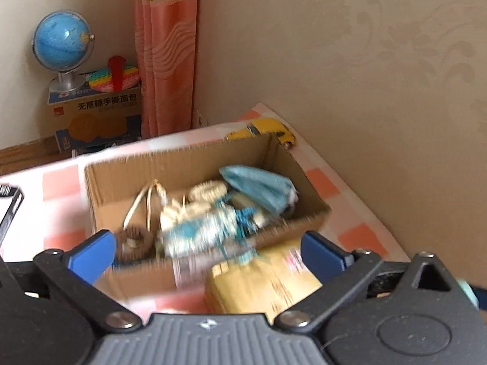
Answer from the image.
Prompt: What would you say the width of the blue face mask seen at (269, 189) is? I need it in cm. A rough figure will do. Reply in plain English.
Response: The estimated width of the blue face mask seen at (269, 189) is 3 cm.

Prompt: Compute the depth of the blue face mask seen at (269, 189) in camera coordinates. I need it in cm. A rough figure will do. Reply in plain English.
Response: The blue face mask seen at (269, 189) lies at roughly 31 cm from the camera.

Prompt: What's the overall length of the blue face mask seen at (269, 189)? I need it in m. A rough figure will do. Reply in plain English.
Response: Tip to tip, the blue face mask seen at (269, 189) measures about 0.08 m.

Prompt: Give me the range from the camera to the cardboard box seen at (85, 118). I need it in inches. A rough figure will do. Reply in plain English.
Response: Measured from the camera, the cardboard box seen at (85, 118) is 37 in away.

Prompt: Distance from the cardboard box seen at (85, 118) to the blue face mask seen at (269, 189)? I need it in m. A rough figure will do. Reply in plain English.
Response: The distance of the blue face mask seen at (269, 189) from the cardboard box seen at (85, 118) is about 0.82 m.

